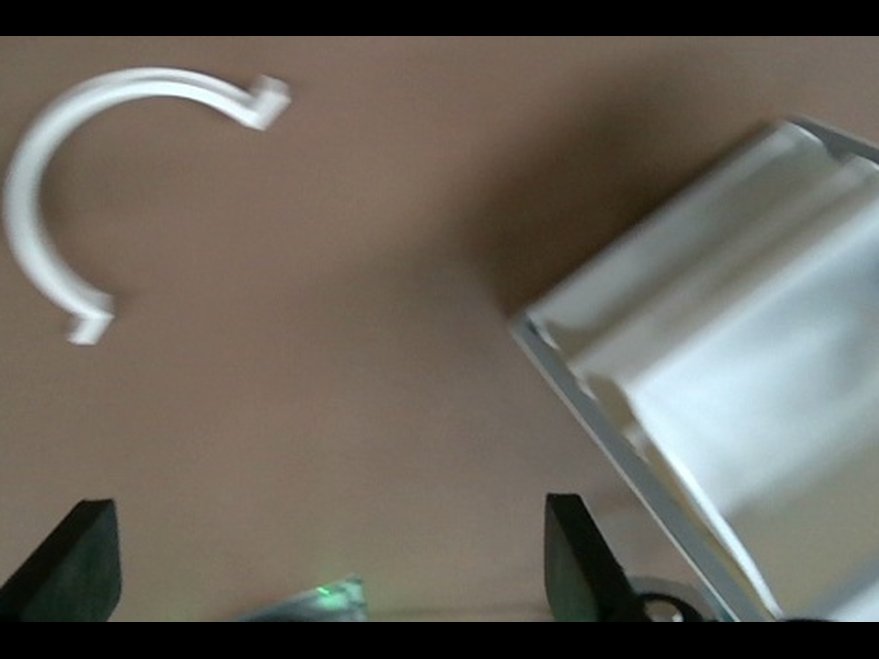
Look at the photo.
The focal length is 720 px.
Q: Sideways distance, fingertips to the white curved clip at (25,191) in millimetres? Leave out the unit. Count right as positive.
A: -186
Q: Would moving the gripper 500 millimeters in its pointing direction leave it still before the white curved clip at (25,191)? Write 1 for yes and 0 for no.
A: 0
